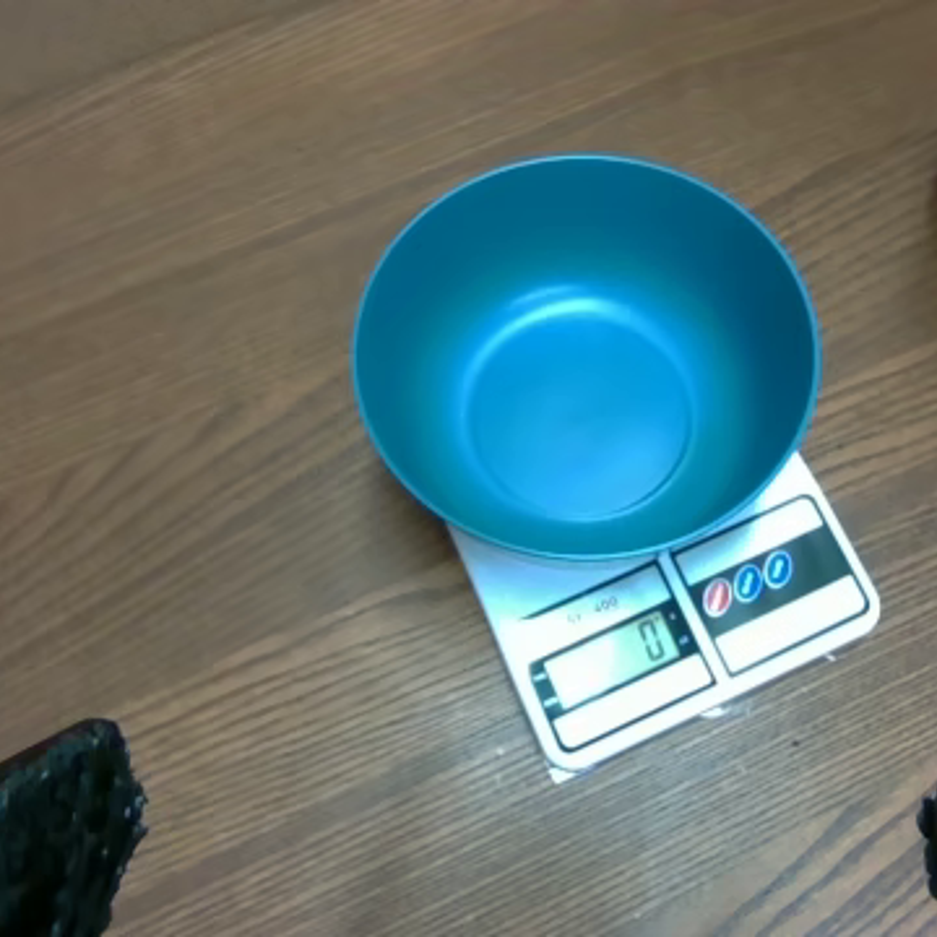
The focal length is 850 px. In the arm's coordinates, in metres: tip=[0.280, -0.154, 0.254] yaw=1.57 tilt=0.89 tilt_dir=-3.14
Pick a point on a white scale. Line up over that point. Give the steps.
White scale: at (641, 638)
Where the gripper would land: (548, 835)
Error right in the image: about 0.037 m
Error up in the image: about 0.074 m
Image right, in the arm's axes = (cos(yaw), sin(yaw)) = (cos(1.57), sin(1.57)) = (0.001, 1.000)
Image up, in the arm's axes = (-sin(yaw), cos(yaw)) = (-1.000, 0.001)
Move = error right * image right + error up * image up = 0.037 * (0.001, 1.000) + 0.074 * (-1.000, 0.001) = (-0.074, 0.037) m
Target = tip + move = (0.280, -0.154) + (-0.074, 0.037) = (0.206, -0.117) m
Distance to move = sqrt((-0.074)^2 + 0.037^2) = 0.083 m
Lined up before moving (within 0.02 m)? 0.083 >= 0.02, so no
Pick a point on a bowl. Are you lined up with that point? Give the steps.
Bowl: at (584, 355)
Where the gripper would land: (548, 835)
Error right in the image: about 0.014 m
Error up in the image: about 0.194 m
Image right, in the arm's axes = (cos(yaw), sin(yaw)) = (cos(1.57), sin(1.57)) = (0.001, 1.000)
Image up, in the arm's axes = (-sin(yaw), cos(yaw)) = (-1.000, 0.001)
Move = error right * image right + error up * image up = 0.014 * (0.001, 1.000) + 0.194 * (-1.000, 0.001) = (-0.194, 0.014) m
Target = tip + move = (0.280, -0.154) + (-0.194, 0.014) = (0.086, -0.140) m
Distance to move = sqrt((-0.194)^2 + 0.014^2) = 0.195 m
Lined up (within 0.02 m)? 0.195 >= 0.02, so no
